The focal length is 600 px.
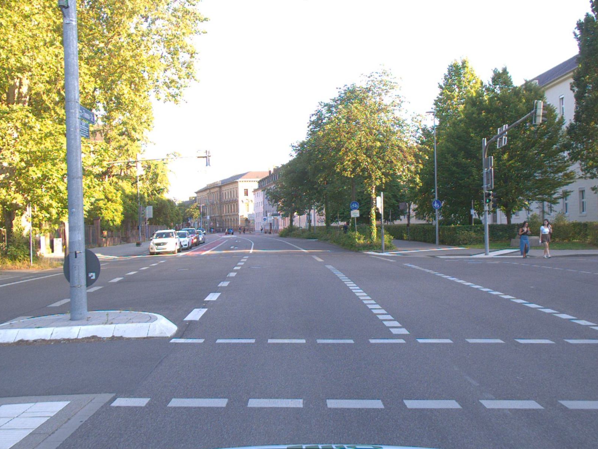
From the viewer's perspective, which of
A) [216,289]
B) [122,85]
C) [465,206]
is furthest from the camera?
[465,206]

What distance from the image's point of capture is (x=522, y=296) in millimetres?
13144

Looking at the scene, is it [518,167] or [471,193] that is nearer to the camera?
[518,167]

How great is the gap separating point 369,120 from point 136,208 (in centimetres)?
4612

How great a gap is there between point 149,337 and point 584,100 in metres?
34.3

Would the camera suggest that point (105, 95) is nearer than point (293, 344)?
No

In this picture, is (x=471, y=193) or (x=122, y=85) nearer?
(x=122, y=85)

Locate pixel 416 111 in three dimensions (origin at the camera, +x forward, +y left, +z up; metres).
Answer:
(35.02, -6.81, 6.24)

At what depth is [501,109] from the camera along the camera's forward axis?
39416 millimetres

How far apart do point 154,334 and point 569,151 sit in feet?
116

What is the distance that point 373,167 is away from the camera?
36.0 metres

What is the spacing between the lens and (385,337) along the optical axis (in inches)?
333

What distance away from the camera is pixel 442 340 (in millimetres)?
8166

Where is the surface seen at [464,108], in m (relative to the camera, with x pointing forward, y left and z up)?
(42.09, -11.54, 7.75)

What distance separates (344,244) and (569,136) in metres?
16.5

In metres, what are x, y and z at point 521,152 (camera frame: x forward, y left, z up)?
(37.78, -13.99, 4.28)

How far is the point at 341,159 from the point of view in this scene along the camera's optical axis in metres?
37.6

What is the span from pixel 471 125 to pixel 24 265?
28291 mm

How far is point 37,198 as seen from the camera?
29.3 meters

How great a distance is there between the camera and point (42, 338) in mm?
8635

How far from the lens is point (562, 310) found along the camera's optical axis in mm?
11152

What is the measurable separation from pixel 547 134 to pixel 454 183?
21.9 ft

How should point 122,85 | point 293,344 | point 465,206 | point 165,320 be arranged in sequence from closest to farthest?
1. point 293,344
2. point 165,320
3. point 122,85
4. point 465,206
